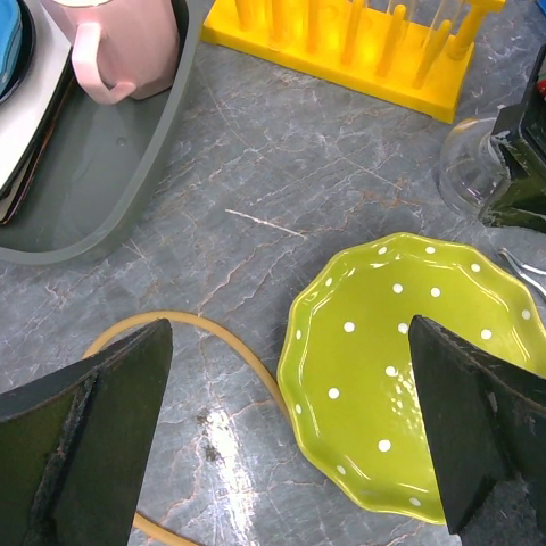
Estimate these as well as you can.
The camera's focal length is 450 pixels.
Relative to the gripper, the pink mug at (125, 40) is on the left.
From the camera's view, relative to the yellow test-tube rack at (378, 54), the pink mug at (125, 40) is on the left.
